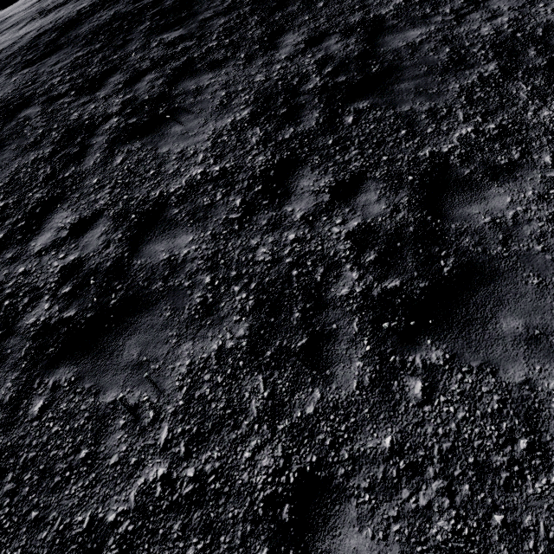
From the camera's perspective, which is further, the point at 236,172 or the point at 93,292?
the point at 236,172

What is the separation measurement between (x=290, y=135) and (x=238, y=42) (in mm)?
3554

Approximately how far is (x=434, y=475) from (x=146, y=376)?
2.97 m

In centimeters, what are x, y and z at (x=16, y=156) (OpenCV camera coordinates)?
(-544, -252, 577)

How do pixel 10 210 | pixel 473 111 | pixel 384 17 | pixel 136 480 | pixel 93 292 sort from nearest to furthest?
pixel 136 480
pixel 93 292
pixel 473 111
pixel 10 210
pixel 384 17

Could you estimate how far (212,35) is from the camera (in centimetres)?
666

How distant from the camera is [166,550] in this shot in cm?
242

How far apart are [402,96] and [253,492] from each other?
231 inches

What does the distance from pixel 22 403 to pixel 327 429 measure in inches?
138

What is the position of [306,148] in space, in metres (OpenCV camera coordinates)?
(0.48, -2.06, 4.43)

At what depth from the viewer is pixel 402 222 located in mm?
3547

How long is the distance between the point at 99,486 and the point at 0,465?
4.09 feet

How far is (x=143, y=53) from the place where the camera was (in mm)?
6867

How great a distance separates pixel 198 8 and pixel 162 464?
10.3 meters

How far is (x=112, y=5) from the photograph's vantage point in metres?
8.73

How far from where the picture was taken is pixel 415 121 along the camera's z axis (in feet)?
14.2

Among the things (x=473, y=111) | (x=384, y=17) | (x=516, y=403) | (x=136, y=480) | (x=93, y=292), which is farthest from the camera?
(x=384, y=17)

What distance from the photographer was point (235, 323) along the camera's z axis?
10.7 ft

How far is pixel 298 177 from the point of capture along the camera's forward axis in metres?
4.17

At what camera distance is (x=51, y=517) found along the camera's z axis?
2674mm

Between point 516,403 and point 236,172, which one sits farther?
point 236,172

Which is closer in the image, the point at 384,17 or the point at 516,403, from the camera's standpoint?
the point at 516,403

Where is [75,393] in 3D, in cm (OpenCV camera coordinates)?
(-232, 134, 320)
